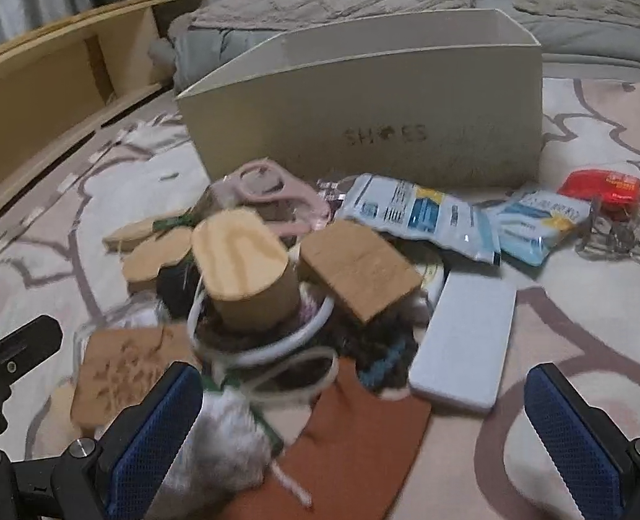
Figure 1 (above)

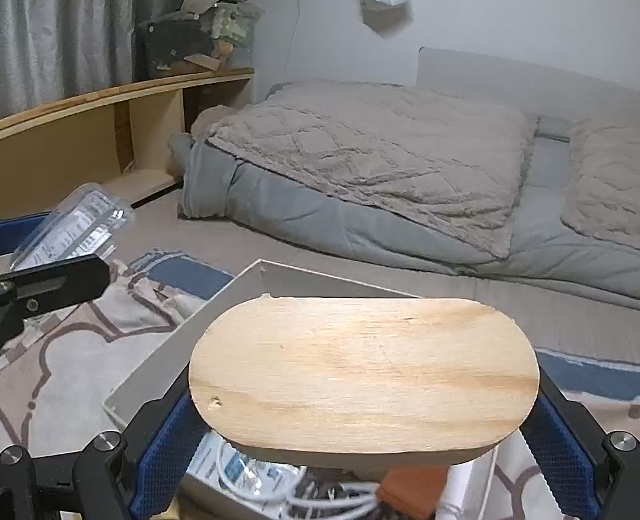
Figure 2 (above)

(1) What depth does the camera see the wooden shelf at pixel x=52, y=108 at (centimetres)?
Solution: About 60.6 centimeters.
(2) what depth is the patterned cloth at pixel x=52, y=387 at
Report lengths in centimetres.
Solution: I'd say 39.6 centimeters.
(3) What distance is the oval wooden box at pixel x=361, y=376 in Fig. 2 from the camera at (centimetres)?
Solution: Somewhere near 9.0 centimeters.
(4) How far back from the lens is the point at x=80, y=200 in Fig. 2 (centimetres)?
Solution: I'd estimate 19.2 centimeters.
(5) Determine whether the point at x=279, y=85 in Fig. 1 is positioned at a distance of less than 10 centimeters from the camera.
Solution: No.
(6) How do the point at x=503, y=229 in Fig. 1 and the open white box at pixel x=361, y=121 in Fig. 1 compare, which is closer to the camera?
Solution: The point at x=503, y=229 in Fig. 1 is in front.
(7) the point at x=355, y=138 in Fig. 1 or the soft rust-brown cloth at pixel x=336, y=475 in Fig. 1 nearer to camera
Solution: That's the soft rust-brown cloth at pixel x=336, y=475 in Fig. 1.
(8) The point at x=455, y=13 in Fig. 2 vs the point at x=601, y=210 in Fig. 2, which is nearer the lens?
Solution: The point at x=601, y=210 in Fig. 2, I think.
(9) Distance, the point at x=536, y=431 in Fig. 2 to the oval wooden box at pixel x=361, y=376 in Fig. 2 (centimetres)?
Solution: The distance is about 5.0 centimeters.
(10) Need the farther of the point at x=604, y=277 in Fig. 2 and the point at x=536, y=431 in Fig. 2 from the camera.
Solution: The point at x=604, y=277 in Fig. 2.
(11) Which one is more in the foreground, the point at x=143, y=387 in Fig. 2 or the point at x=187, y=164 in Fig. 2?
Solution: The point at x=143, y=387 in Fig. 2 sits closer.
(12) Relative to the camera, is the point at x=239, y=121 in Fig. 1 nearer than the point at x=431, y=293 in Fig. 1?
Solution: No.
